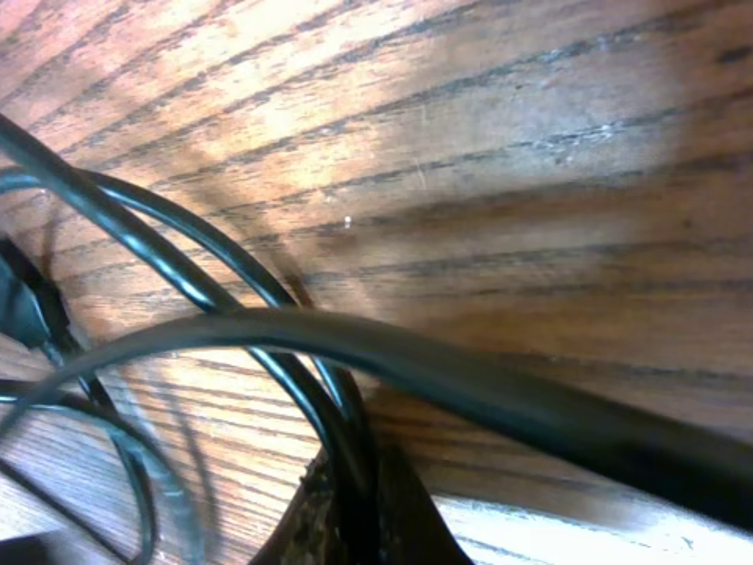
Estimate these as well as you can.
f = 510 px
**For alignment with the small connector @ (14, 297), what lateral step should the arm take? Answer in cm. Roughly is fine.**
Just about 9 cm to the left.

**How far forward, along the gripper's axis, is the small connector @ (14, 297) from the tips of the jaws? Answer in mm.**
Estimated 40 mm.

